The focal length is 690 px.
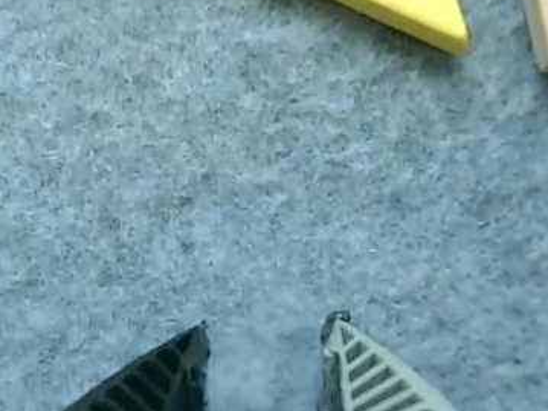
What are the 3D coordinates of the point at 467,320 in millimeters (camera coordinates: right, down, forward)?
(35, 21, 128)

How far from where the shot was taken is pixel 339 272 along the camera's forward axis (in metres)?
0.131

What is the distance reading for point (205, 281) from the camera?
13.4cm

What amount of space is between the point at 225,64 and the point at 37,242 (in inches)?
2.07

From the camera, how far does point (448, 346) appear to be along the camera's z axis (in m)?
0.128

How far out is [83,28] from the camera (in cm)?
14.2

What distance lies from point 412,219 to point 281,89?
3.5cm

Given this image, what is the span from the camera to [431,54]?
13.3cm

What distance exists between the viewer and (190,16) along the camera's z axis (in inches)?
5.50

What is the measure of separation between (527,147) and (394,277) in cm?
3.3

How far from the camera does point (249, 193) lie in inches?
5.31

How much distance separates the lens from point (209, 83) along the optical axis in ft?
0.452

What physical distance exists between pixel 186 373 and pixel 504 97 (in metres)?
0.076

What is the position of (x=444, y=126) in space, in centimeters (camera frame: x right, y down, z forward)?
(3.2, -1.5, 13.1)

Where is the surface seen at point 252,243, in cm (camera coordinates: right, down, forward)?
(-0.4, 0.7, 13.4)

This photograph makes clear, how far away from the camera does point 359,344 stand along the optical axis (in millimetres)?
115

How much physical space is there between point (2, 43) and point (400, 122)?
0.084 meters
